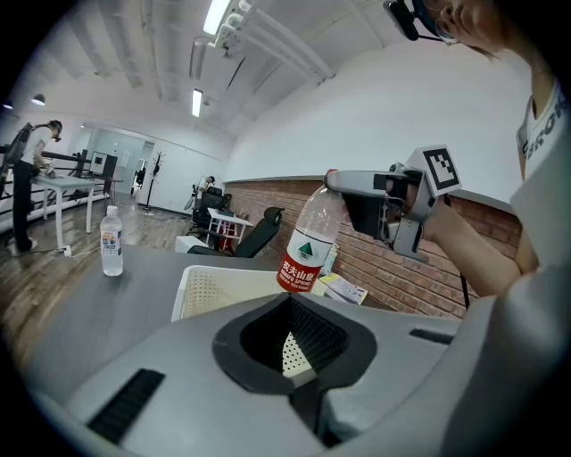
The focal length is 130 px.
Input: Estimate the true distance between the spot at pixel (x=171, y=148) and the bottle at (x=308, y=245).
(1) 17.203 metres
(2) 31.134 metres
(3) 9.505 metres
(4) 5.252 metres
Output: (4) 5.252 metres
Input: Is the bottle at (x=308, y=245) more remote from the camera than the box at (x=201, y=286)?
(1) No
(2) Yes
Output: (1) No
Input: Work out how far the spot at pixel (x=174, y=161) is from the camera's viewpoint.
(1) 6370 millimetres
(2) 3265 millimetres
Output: (2) 3265 millimetres
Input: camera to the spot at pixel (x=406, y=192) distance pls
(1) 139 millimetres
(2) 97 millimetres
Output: (1) 139 millimetres
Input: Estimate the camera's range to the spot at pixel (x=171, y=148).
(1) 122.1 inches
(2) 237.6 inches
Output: (1) 122.1 inches
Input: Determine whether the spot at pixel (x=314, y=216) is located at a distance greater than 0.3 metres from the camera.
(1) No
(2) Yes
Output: (1) No
